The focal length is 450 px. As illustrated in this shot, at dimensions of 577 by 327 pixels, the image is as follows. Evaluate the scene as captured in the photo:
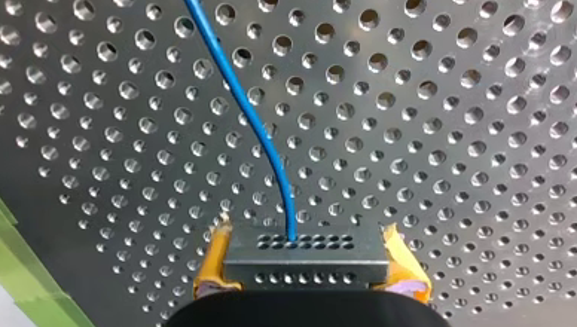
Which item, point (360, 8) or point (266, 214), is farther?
point (266, 214)

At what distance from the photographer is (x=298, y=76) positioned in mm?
217

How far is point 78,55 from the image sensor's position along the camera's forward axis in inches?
8.55

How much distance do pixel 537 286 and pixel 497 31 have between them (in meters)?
0.177

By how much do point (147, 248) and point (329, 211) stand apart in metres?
0.120

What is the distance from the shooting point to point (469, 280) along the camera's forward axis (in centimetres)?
28.7

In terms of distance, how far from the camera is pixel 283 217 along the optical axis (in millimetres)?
266

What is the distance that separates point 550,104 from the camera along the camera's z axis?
219mm

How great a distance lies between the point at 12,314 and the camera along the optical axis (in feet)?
1.087

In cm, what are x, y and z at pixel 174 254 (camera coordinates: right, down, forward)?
(-7.4, 6.0, 29.1)

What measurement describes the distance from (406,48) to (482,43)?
0.034 metres

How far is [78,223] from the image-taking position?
10.85 inches

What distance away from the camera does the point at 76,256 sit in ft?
0.956

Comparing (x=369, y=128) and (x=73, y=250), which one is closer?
(x=369, y=128)

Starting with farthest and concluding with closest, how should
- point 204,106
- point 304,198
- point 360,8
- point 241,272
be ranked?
point 304,198 → point 204,106 → point 360,8 → point 241,272

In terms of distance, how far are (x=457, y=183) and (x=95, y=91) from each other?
0.196 metres

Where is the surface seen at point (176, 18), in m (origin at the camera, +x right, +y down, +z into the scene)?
(-0.050, -0.065, 0.206)
